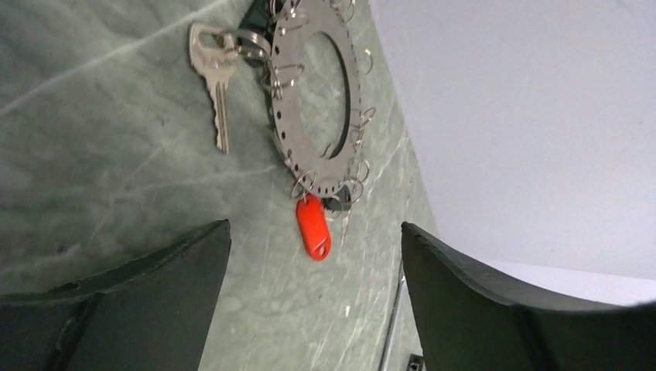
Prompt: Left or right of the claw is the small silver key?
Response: Left.

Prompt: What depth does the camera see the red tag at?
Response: 224mm.

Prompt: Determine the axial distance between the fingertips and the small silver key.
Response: 51mm.

